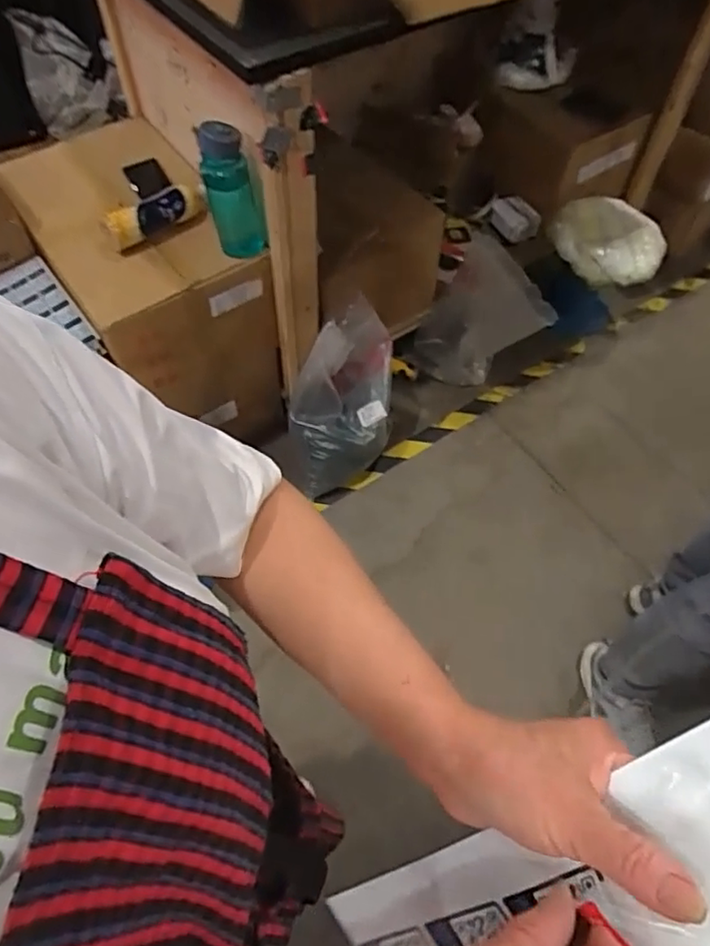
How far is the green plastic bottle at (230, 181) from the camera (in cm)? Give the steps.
Edge pixels: (209, 120), (250, 259)
Real size ≈ 25.3 cm
Apparent size = sqrt((250 - 209)^2 + (259 - 120)^2) = 145 px
Focal length ≈ 620 px
Distance = focal length * real size / apparent size = 620 * 25.3 / 145 = 108.2 cm
